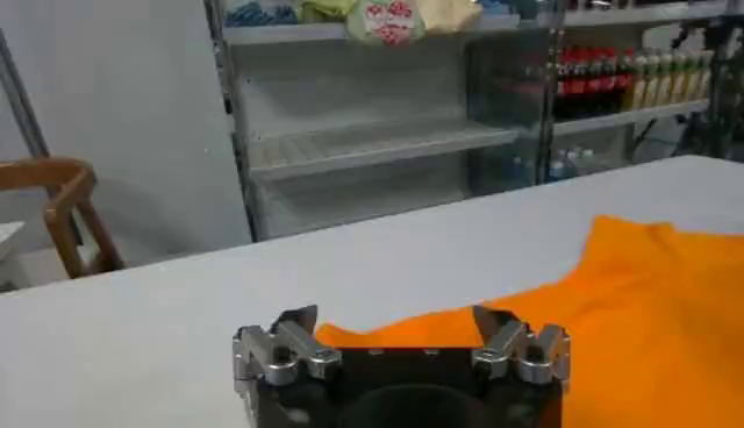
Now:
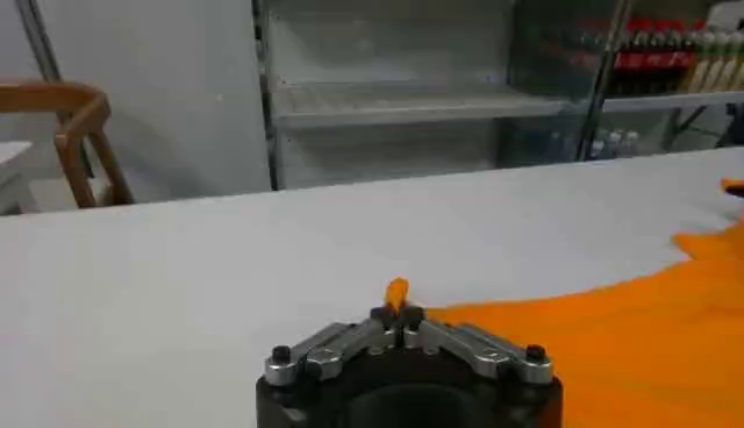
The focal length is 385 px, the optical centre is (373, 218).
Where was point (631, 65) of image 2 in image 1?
[575, 91]
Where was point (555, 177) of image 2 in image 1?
[492, 206]
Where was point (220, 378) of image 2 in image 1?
[190, 408]
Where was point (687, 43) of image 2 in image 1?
[622, 67]
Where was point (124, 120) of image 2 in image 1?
[111, 186]
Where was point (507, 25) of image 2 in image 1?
[461, 65]
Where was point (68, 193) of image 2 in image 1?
[58, 262]
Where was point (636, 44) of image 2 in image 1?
[576, 73]
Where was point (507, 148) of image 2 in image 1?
[476, 175]
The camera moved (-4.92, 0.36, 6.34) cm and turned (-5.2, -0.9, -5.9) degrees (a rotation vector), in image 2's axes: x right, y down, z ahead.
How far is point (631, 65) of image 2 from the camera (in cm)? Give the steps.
Same point in image 1: (575, 91)
Lens distortion: small
Without the rotation = (575, 91) rotated by (5.2, 0.9, 5.9) degrees = (604, 73)
Shift in x = 604 − 631 = -27 px
Pixels from centre = 604 − 373 = 231 px
Depth = (focal length × move right − pixels from centre × move ahead) ÷ shift = (385 × (-4.92) − 231 × 6.34) ÷ (-27) = (-1894.2 − 1464.54) ÷ (-27) = -3358.74 ÷ (-27) = 124.4 cm
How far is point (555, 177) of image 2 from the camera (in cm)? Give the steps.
Same point in image 1: (492, 206)
Lens distortion: small
Without the rotation = (492, 206) rotated by (5.2, 0.9, 5.9) degrees = (502, 184)
Shift in x = 502 − 555 = -53 px
Pixels from centre = 502 − 373 = 129 px
Depth = (focal length × move right − pixels from centre × move ahead) ÷ shift = (385 × (-4.92) − 129 × 6.34) ÷ (-53) = (-1894.2 − 817.86) ÷ (-53) = -2712.06 ÷ (-53) = 51.2 cm
